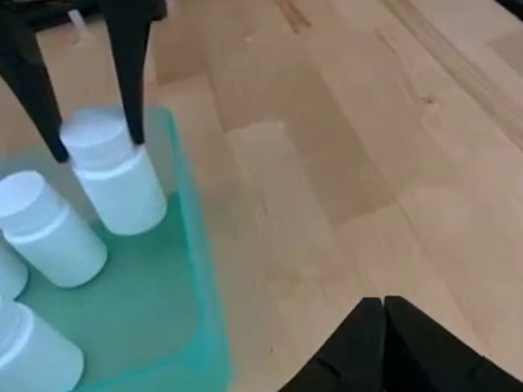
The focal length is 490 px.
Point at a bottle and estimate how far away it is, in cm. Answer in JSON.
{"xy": [111, 165], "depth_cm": 25.8}
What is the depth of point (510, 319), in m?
0.258
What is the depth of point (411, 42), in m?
0.435
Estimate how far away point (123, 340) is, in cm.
28.4
